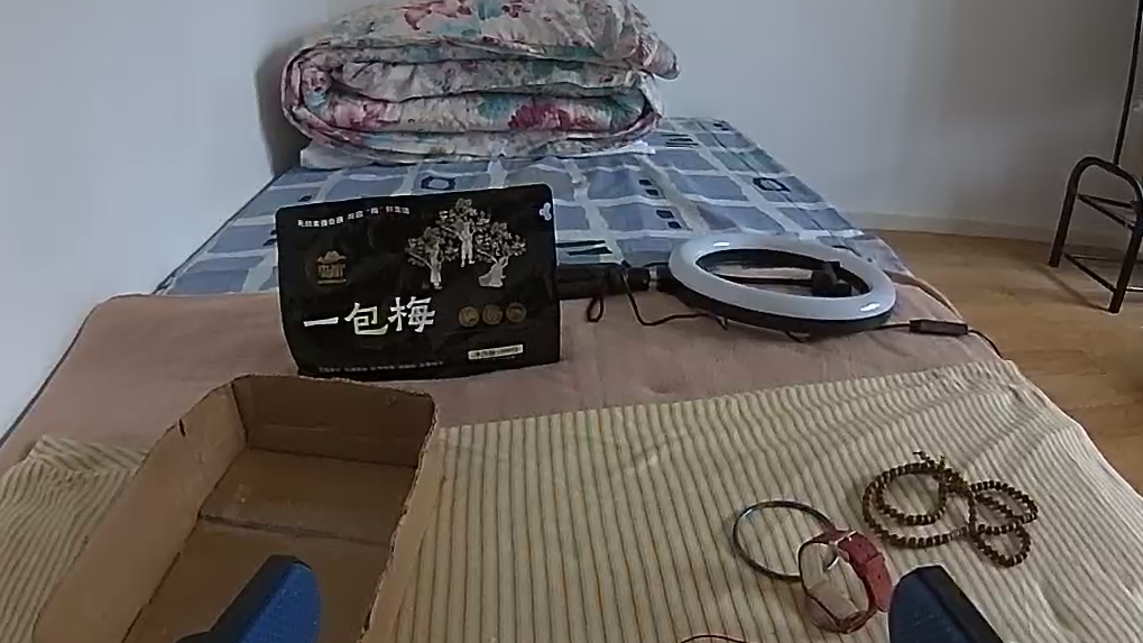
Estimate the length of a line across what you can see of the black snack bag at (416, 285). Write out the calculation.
Real span ≈ 23.5 cm
Opposite edges: (279, 296), (556, 275)
Apparent span = √((556 - 279)² + (296 - 275)²) = 278 px
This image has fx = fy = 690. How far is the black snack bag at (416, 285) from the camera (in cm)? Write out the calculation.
Distance from the camera = focal length × real span / apparent span = 690 × 23.5 / 278 = 58.3 cm
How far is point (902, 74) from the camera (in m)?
1.72
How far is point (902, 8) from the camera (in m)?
1.61
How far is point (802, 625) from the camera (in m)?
0.36
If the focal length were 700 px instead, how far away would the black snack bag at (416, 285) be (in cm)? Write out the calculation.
Distance from the camera = focal length × real span / apparent span = 700 × 23.5 / 278 = 59.2 cm
